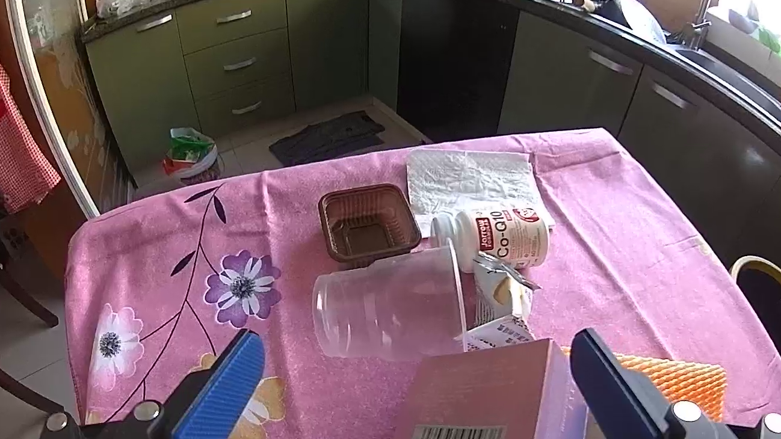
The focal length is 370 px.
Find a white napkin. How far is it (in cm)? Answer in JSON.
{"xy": [444, 181], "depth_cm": 33.4}
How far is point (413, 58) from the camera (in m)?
1.392
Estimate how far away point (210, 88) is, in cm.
129.9
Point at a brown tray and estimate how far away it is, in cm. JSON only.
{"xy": [367, 222], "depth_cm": 30.7}
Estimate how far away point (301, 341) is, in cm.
23.0
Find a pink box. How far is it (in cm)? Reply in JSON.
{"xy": [488, 431], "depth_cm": 13.0}
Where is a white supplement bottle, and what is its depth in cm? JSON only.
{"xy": [508, 233], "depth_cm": 25.4}
